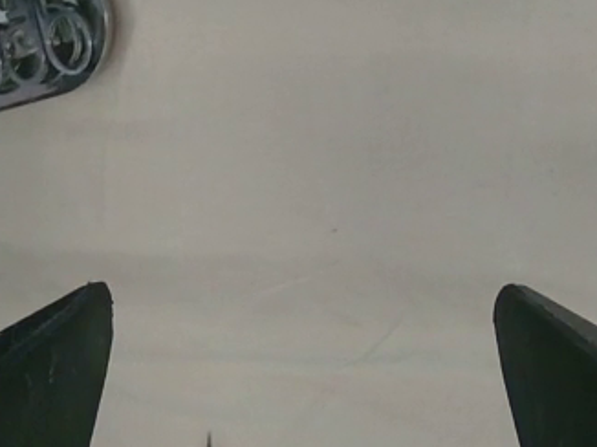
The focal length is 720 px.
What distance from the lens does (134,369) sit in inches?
15.13

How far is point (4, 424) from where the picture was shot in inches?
3.81

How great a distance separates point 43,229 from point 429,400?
21.3 centimetres

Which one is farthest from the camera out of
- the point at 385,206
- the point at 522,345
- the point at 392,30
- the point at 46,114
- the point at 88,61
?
the point at 46,114

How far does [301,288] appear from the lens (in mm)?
333

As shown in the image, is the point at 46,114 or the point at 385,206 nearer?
the point at 385,206

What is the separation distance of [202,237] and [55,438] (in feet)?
0.752

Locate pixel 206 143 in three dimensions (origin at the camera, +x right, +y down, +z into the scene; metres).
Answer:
(-0.042, -0.036, 0.326)

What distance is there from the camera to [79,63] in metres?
0.332

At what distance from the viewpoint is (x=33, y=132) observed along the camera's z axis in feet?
1.174

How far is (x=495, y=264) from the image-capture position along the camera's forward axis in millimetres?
298

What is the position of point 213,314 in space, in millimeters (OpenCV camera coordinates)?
(-42, 44, 355)

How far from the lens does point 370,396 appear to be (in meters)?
0.339

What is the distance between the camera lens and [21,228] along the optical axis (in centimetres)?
38.0

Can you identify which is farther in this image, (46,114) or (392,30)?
(46,114)

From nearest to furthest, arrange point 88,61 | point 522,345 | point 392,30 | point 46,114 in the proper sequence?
1. point 522,345
2. point 392,30
3. point 88,61
4. point 46,114

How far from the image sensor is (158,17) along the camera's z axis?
31.3 centimetres

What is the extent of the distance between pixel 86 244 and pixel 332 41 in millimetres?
167

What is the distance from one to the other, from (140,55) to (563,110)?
0.597ft

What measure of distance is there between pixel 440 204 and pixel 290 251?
7.3cm

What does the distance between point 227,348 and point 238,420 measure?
0.041 meters

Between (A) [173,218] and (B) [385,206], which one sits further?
(A) [173,218]

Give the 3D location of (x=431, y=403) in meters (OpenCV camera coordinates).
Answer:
(0.061, 0.082, 0.330)
